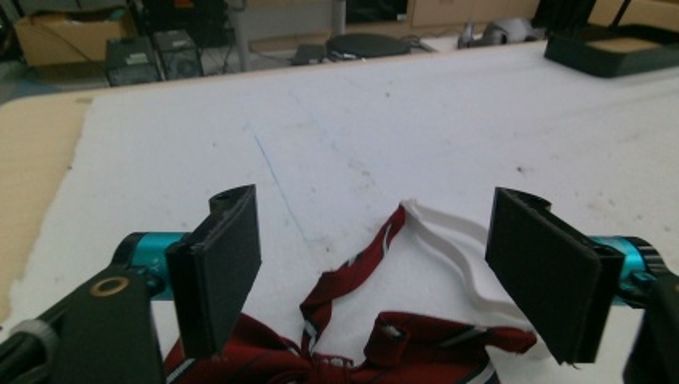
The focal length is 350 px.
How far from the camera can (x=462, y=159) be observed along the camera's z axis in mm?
268

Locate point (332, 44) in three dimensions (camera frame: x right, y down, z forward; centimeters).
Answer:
(-2.7, -53.8, 125.8)

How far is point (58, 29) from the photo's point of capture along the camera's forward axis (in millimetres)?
1909

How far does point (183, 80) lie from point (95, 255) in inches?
9.87

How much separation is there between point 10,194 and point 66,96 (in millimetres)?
170

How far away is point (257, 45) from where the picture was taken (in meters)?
2.390

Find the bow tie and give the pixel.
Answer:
(417, 348)

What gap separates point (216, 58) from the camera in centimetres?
210.5

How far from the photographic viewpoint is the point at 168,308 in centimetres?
16.3

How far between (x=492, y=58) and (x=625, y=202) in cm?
30.1

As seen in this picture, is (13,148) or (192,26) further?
(192,26)

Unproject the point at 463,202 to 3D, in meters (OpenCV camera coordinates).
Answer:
(0.081, 0.007, 0.227)

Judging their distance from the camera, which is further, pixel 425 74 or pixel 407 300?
pixel 425 74

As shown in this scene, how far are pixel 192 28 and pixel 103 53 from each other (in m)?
0.579

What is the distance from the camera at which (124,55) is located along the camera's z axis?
1.317m

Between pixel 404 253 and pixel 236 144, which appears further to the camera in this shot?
pixel 236 144

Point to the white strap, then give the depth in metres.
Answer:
(445, 245), 0.188 metres

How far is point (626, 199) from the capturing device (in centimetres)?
23.4

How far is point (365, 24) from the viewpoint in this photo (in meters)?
2.720
